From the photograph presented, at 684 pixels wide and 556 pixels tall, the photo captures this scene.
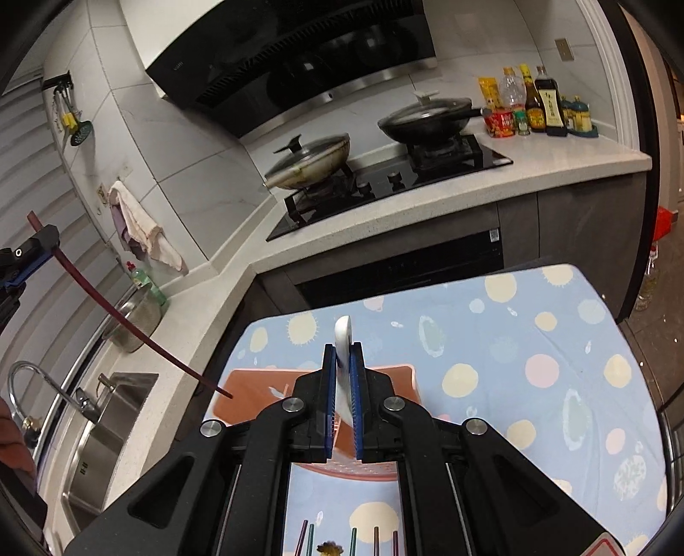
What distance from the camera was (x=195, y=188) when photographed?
739 millimetres

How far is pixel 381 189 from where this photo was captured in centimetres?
71.6

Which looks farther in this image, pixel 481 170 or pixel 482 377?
pixel 481 170

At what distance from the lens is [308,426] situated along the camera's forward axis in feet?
0.223

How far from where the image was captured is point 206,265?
0.753 meters

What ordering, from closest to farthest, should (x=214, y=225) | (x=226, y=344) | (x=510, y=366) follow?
(x=510, y=366), (x=226, y=344), (x=214, y=225)

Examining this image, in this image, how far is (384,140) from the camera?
3.224 feet

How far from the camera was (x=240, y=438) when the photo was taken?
2.43 inches

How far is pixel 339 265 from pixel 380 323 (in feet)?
1.055

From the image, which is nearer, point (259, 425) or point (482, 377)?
point (259, 425)

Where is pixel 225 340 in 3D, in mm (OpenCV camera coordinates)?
(-279, 124, 571)

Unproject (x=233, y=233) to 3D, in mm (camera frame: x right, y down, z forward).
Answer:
(-399, -194, 886)

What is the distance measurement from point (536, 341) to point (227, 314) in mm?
626

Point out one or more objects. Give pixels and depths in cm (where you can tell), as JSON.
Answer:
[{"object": "white spoon", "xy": [343, 332]}, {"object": "blue spotted cloth", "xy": [513, 342], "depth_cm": 29.0}, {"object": "gold spoon", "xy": [327, 548]}]

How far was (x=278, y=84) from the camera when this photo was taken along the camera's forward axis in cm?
75.3

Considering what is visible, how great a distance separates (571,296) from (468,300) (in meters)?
0.171

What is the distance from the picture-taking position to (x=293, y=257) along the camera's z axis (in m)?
0.693

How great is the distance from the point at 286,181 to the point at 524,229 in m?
0.707
